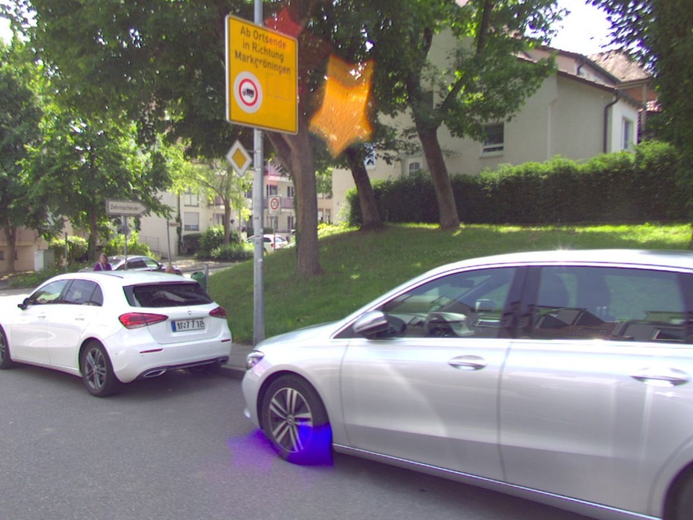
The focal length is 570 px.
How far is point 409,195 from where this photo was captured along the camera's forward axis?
22.1 metres

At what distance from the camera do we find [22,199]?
28945 mm

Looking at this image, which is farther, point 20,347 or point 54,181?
point 54,181

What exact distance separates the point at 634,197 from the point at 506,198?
3.71 meters

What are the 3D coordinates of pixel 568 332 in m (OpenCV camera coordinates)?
(1.14, 0.37, 3.17)

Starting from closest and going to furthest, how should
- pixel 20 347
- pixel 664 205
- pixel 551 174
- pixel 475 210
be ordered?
1. pixel 20 347
2. pixel 664 205
3. pixel 551 174
4. pixel 475 210

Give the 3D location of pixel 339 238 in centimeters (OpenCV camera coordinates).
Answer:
(-27, -70, 1914)

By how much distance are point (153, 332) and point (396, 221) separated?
17.2 metres

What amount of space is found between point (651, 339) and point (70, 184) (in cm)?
2887

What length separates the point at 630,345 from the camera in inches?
118

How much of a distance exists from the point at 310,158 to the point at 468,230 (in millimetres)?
6302

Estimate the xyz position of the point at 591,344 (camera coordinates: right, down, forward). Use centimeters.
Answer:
(121, 42, 308)

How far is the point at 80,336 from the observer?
617cm

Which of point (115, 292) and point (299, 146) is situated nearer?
point (115, 292)

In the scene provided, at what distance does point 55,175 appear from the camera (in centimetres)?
2739

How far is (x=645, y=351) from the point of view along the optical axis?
9.63 ft

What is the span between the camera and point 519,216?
19.3 metres

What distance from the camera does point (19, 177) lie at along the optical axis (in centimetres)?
2925

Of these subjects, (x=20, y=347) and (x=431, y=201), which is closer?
(x=20, y=347)

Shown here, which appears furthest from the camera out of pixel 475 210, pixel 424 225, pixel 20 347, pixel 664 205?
pixel 424 225

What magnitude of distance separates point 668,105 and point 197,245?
35527mm

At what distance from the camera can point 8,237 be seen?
105ft

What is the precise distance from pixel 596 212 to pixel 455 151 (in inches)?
317
